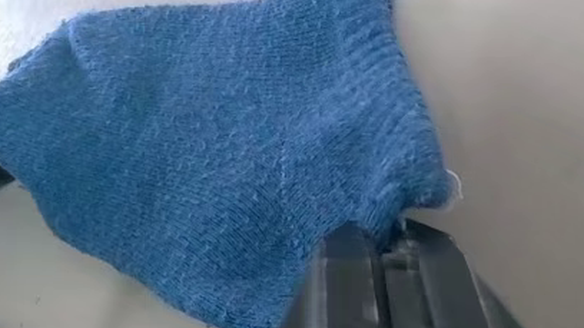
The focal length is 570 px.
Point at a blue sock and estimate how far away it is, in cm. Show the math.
Pixel: (192, 143)
Edges: (79, 248), (391, 6)
Size in the image = sqrt((391 - 79)**2 + (248 - 6)**2) = 395 px
Physical size ~ 9.2 cm
Distance from the camera = focal length * physical size / size in the image = 570 * 9.2 / 395 = 13.3 cm
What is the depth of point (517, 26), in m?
0.130
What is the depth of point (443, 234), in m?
0.085
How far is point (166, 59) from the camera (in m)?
0.144
